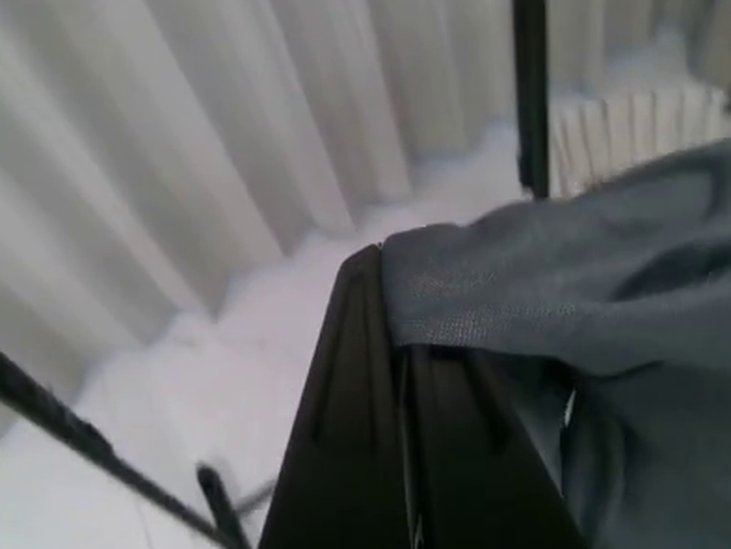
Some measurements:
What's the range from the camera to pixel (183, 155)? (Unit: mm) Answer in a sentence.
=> Pixel (183, 155) lies at roughly 1266 mm from the camera.
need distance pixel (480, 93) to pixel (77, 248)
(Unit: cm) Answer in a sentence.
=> The vector from pixel (480, 93) to pixel (77, 248) has a length of 105.0 cm.
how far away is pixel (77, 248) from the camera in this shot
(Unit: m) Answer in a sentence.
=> The distance between the lens and pixel (77, 248) is 1.238 m.
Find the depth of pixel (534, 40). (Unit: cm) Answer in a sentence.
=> The camera is separated from pixel (534, 40) by 72.3 cm.
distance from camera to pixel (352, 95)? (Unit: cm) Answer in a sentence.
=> Pixel (352, 95) has a depth from the camera of 137.2 cm.
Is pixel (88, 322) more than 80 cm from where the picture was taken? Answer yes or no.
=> Yes.
